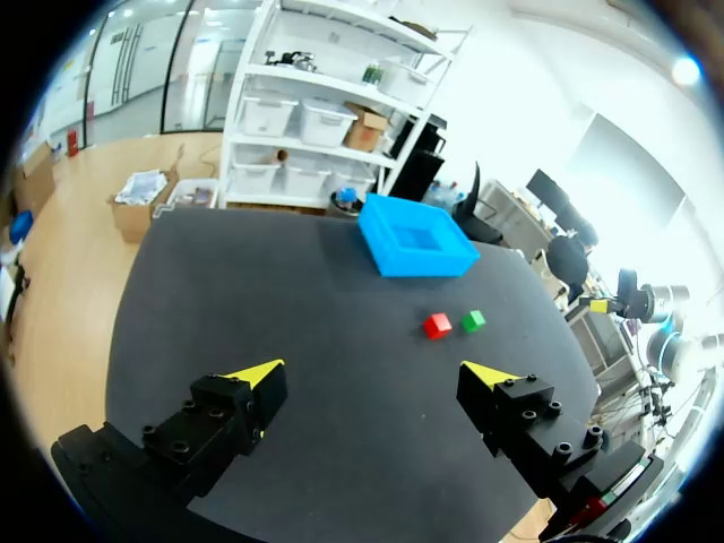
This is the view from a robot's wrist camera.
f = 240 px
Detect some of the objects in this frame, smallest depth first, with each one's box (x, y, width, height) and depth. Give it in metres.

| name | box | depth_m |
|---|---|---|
| red cube | [423, 313, 30, 26] | 0.361 |
| green cube | [462, 310, 23, 23] | 0.411 |
| blue plastic bin | [359, 195, 121, 82] | 0.537 |
| white plastic storage box | [241, 90, 58, 47] | 0.941 |
| white plastic storage box | [378, 60, 58, 47] | 1.036 |
| white plastic storage box | [301, 98, 56, 49] | 1.097 |
| white storage shelf | [231, 126, 164, 41] | 1.130 |
| white plastic storage box | [166, 179, 52, 29] | 1.132 |
| white plastic storage box | [229, 146, 52, 49] | 1.216 |
| cardboard box | [344, 102, 44, 50] | 1.268 |
| white plastic storage box | [284, 156, 46, 42] | 1.387 |
| white storage shelf | [225, 183, 103, 26] | 1.402 |
| black office chair | [453, 162, 50, 82] | 1.555 |
| white plastic storage box | [326, 161, 50, 34] | 1.642 |
| computer monitor | [526, 170, 43, 45] | 2.325 |

